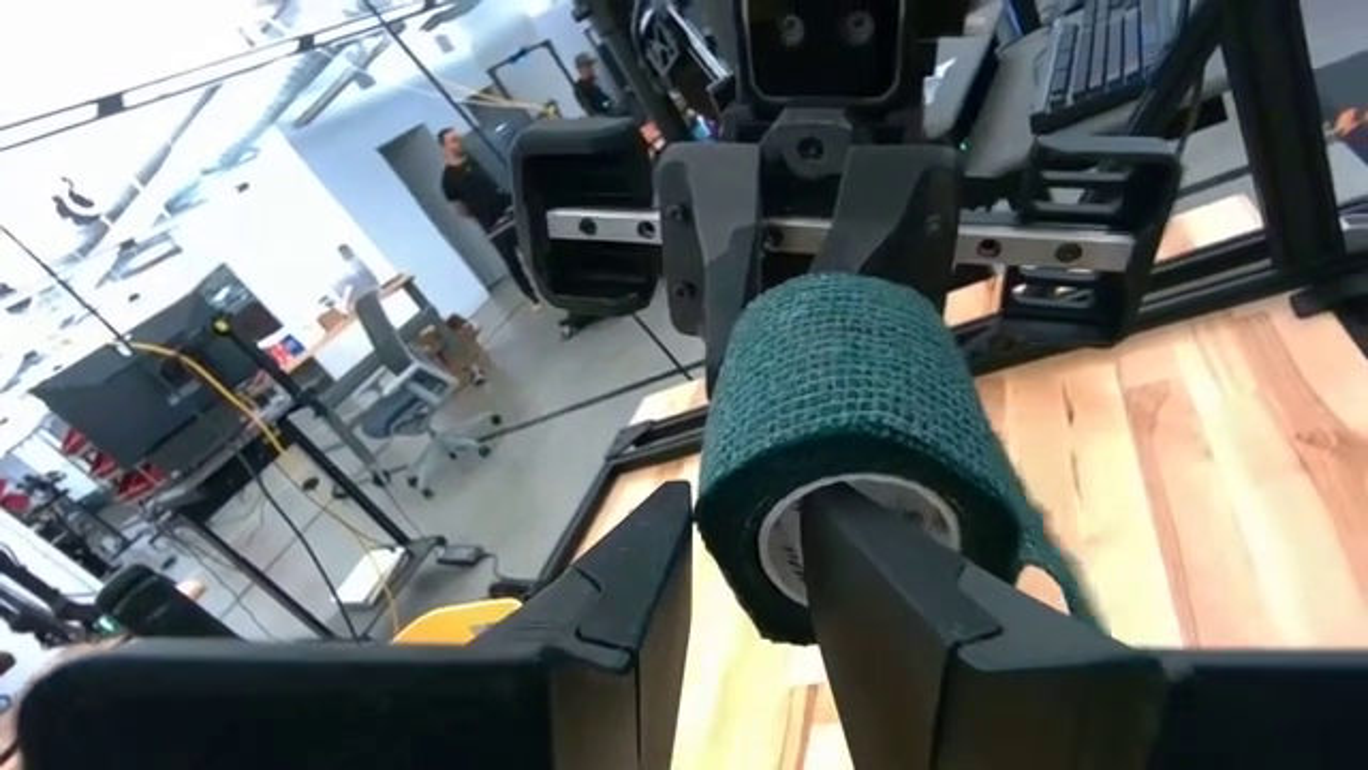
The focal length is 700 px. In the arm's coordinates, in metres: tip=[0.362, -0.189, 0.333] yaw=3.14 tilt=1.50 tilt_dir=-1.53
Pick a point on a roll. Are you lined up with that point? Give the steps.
Roll: at (843, 428)
Spot straight below the gripper: (753, 512)
Gap right in the image ~ 0.019 m
Gap up in the image ~ -0.005 m (measured in the arm's xy plane; from this camera angle, the point appears above the landing spot)
Image right, in the arm's axes = (cos(yaw), sin(yaw)) = (cos(3.14), sin(3.14)) = (-1.000, 0.002)
Image up, in the arm's axes = (-sin(yaw), cos(yaw)) = (-0.002, -1.000)
Move = gap right * image right + gap up * image up = 0.019 * (-1.000, 0.002) + (-0.005) * (-0.002, -1.000) = (-0.019, 0.005) m
New position = tip + move = (0.362, -0.189) + (-0.019, 0.005) = (0.343, -0.184) m
Distance to move = sqrt((-0.019)**2 + 0.005**2) = 0.01965 m
Lined up (within 0.02 m)? 0.01965 < 0.02, so yes
